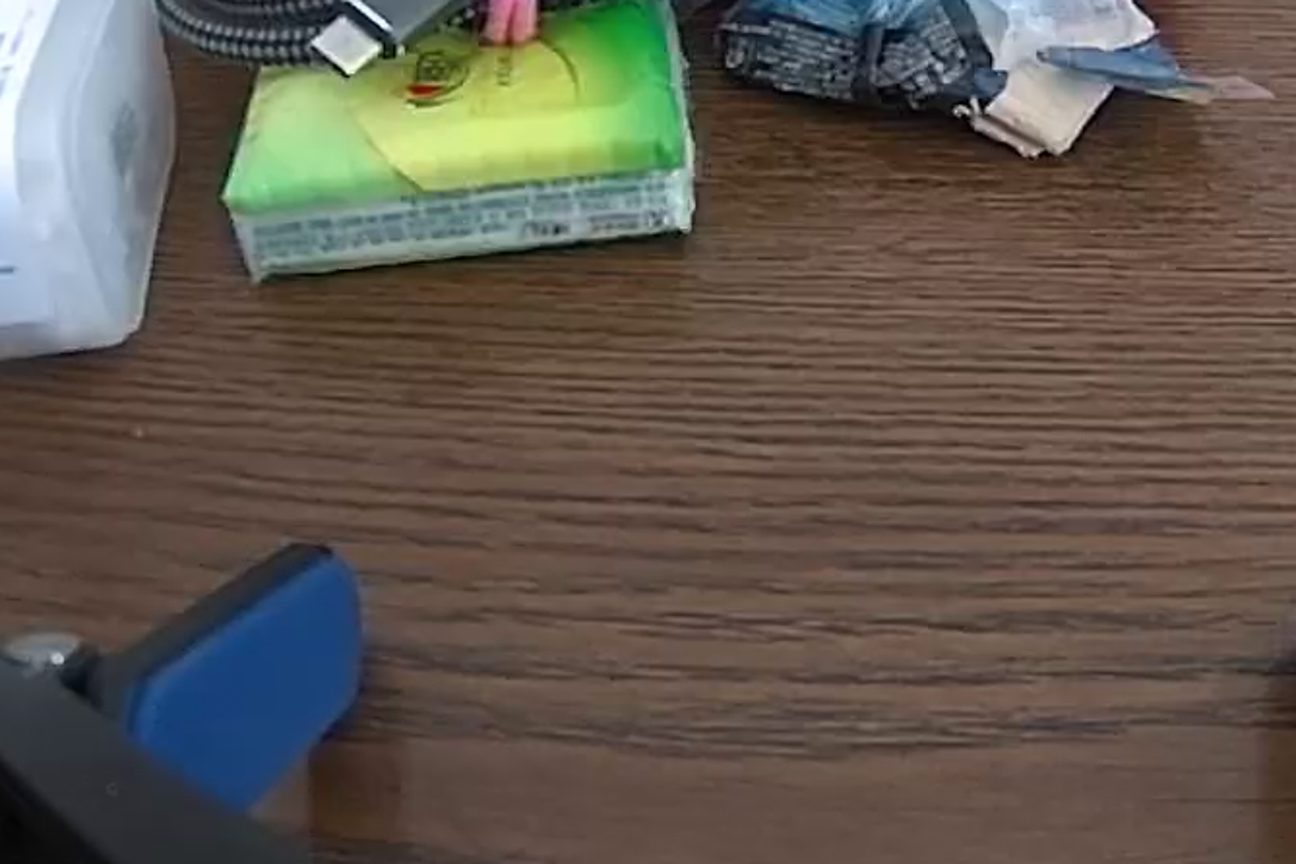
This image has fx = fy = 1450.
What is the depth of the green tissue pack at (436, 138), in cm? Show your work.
Real span ≈ 6.4 cm
Opposite edges: (233, 162), (687, 110)
Apparent span = sqrt((687 - 233)^2 + (162 - 110)^2) = 457 px
Depth = focal length * real span / apparent span = 1450 * 6.4 / 457 = 20.3 cm
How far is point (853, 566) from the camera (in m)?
0.16
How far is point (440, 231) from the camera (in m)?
0.19
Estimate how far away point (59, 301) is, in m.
0.17
